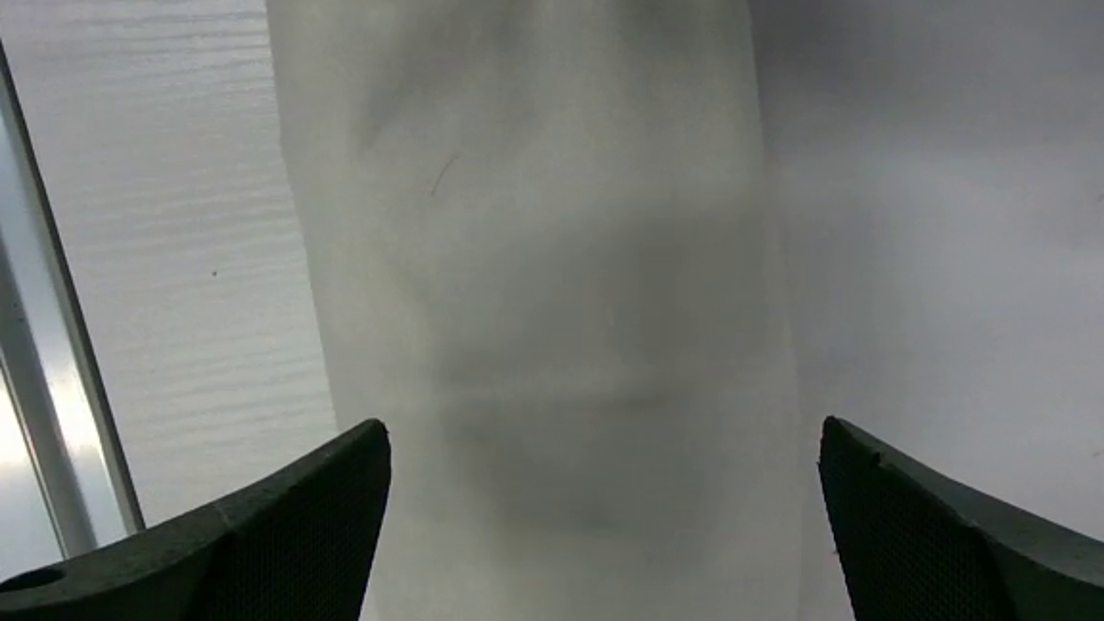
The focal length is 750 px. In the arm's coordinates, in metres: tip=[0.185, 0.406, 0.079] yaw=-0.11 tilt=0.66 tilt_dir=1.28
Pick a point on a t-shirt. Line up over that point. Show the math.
T-shirt: pixel (558, 355)
Spot straight below the gripper: (567, 355)
Error right in the picture ≈ -0.003 m
Error up in the picture ≈ 0.001 m
Picture right, in the arm's axes = (cos(yaw), sin(yaw)) = (cos(-0.11), sin(-0.11)) = (0.994, -0.110)
Picture up, in the arm's axes = (-sin(yaw), cos(yaw)) = (0.110, 0.994)
Move = error right × picture right + error up × picture up = -0.003 × (0.994, -0.110) + 0.001 × (0.110, 0.994) = (-0.003, 0.001) m
Target = tip + move = (0.185, 0.406) + (-0.003, 0.001) = (0.182, 0.407) m
Length of the move = √((-0.003)² + 0.001²) = 0.003 m
Already lined up (within 0.02 m)? 0.003 < 0.02, so yes
